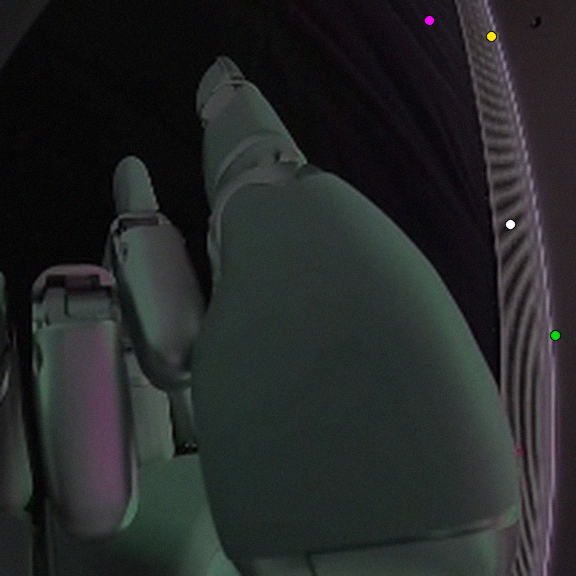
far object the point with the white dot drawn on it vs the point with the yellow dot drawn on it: point with the yellow dot drawn on it
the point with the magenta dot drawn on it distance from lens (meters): 1.69
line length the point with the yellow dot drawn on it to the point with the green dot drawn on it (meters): 1.62
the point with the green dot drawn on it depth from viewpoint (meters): 1.15
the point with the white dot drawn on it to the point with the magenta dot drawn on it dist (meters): 0.98
